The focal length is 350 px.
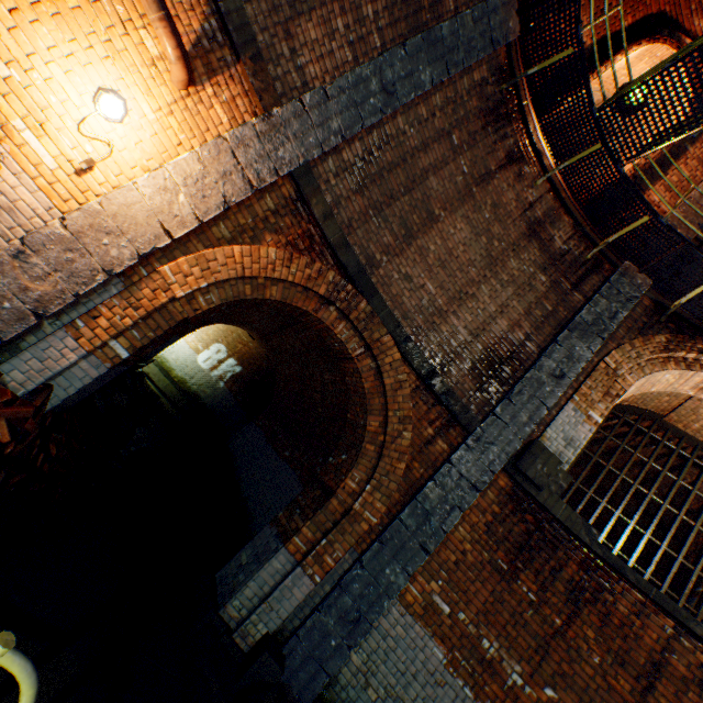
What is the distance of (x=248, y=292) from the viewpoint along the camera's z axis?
15.8ft

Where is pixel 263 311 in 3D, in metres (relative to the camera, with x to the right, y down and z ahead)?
(-2.55, -1.16, 10.15)

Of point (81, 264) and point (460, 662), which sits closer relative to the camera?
point (81, 264)

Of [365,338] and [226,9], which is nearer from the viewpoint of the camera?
[226,9]

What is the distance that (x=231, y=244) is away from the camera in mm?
4574

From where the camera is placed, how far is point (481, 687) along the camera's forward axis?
4.54m

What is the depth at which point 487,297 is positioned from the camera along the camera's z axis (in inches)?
255

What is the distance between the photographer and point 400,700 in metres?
4.49

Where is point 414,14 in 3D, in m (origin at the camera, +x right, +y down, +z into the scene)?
(0.93, -4.93, 5.15)

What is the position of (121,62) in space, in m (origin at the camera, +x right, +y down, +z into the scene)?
(-2.25, -2.83, 3.44)

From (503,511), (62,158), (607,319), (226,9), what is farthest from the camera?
(607,319)

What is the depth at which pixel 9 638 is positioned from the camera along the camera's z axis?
1.18 metres

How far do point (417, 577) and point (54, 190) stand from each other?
21.0 ft

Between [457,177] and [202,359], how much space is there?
52.9 ft

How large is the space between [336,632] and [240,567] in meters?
1.62

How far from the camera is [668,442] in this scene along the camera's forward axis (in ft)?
27.9

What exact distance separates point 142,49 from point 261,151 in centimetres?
139

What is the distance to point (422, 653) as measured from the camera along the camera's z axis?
4695mm

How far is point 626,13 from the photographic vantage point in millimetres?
7102

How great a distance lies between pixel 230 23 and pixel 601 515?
17011 mm

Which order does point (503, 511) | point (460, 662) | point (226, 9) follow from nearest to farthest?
point (226, 9)
point (460, 662)
point (503, 511)

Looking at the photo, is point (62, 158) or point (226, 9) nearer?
point (62, 158)

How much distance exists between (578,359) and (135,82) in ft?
24.4
